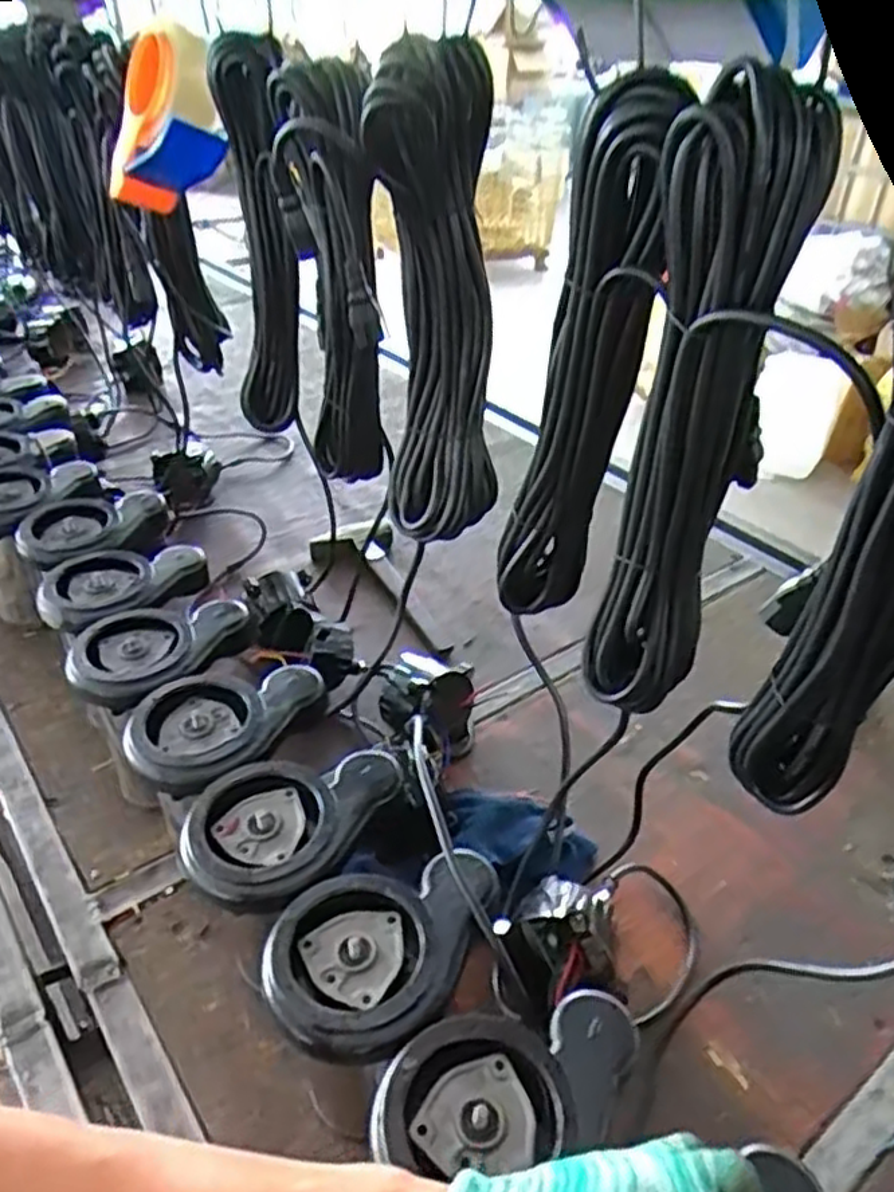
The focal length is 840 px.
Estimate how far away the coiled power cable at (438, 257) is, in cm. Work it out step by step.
Endpoints: (422, 34), (428, 544)
Actual size ≈ 37.0 cm
Size in pixels = √((428 - 422)² + (544 - 34)²) = 510 px
Depth = focal length · actual size / size in pixels = 840 · 37.0 / 510 = 60.9 cm
